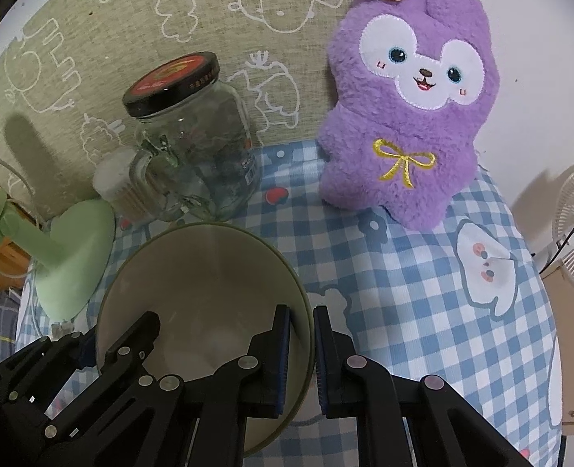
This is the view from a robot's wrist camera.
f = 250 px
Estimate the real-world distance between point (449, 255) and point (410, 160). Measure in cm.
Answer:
Approximately 9.5 centimetres
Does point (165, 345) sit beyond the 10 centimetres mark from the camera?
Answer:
Yes
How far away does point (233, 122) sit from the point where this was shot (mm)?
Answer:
Approximately 173 millimetres
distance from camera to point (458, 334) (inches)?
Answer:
Approximately 6.0 inches
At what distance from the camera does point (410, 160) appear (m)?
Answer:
Approximately 0.153 metres
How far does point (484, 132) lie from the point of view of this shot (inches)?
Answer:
Approximately 9.9 inches
